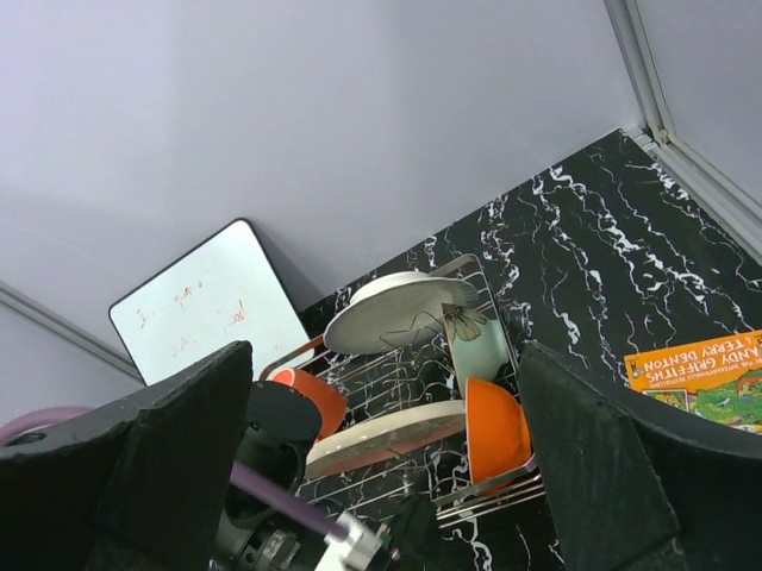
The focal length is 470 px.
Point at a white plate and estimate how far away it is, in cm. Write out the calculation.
Location: (395, 312)
Edges: (327, 329), (475, 290)
Span in the image = sqrt((475 - 327)**2 + (329 - 290)**2) = 153 px
Real span ~ 19.1 cm
Distance from the camera = focal length * real span / span in the image = 470 * 19.1 / 153 = 58.7 cm
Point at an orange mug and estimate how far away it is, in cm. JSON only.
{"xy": [329, 401], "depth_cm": 69.3}
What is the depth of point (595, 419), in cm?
9.1
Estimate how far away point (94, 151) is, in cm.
76.4
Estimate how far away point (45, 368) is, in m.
0.962
